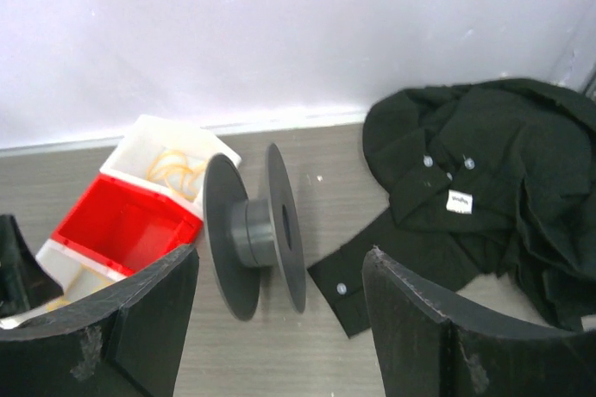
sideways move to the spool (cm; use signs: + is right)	-3.4
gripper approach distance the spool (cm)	16.6
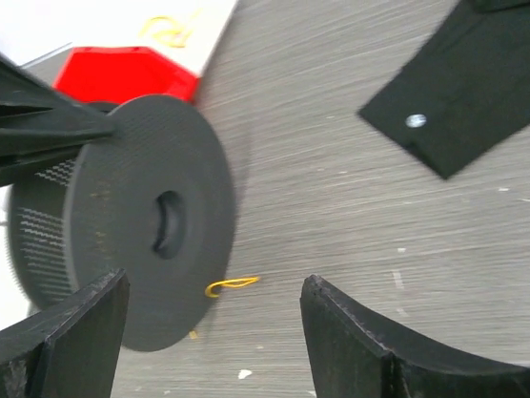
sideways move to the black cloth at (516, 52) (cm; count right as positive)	+25.1
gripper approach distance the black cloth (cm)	25.1
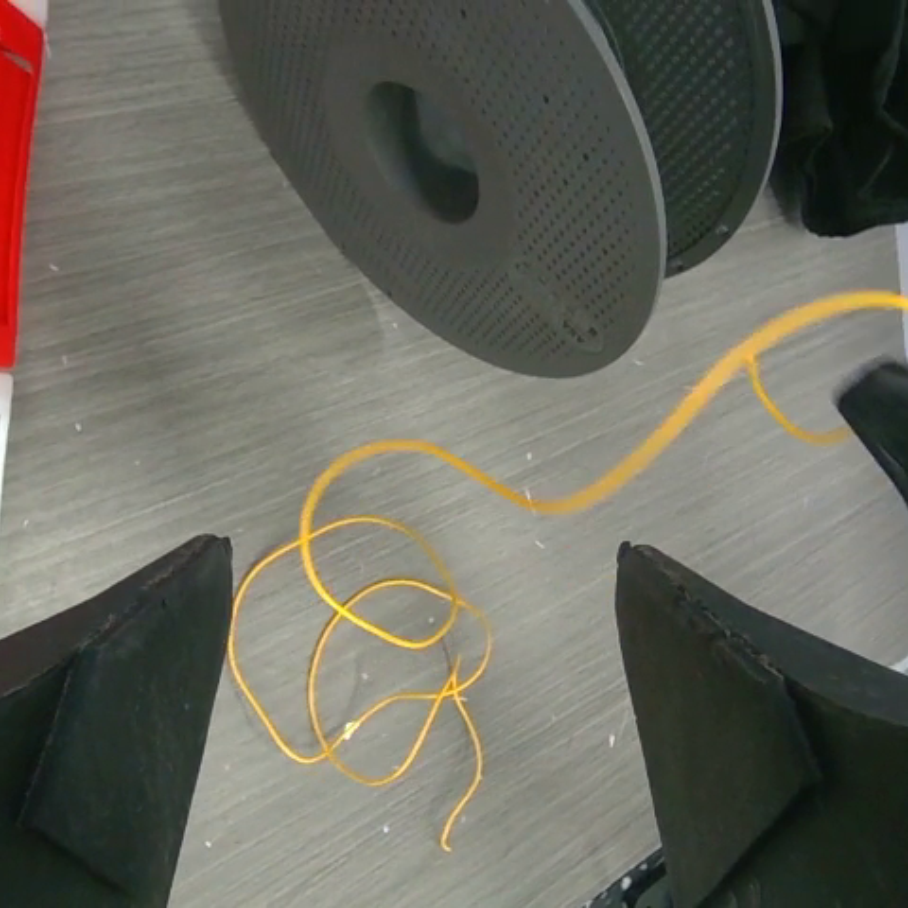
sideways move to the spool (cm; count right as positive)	+2.8
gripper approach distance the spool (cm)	14.3
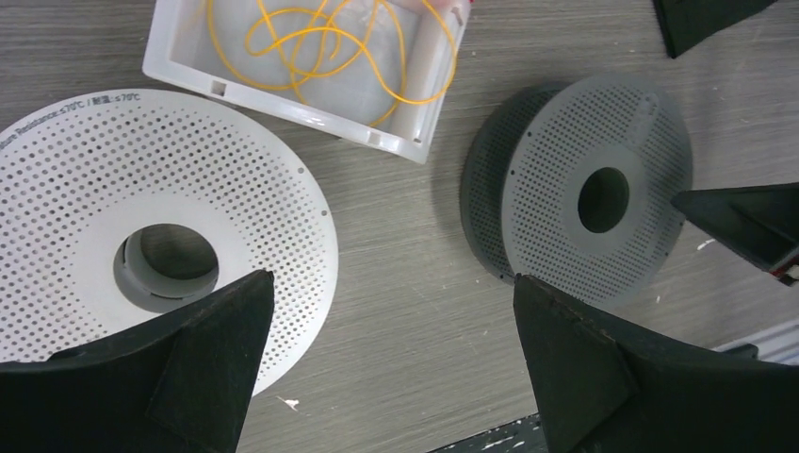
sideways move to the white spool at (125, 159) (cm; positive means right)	-14.3
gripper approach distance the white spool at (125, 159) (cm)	8.4
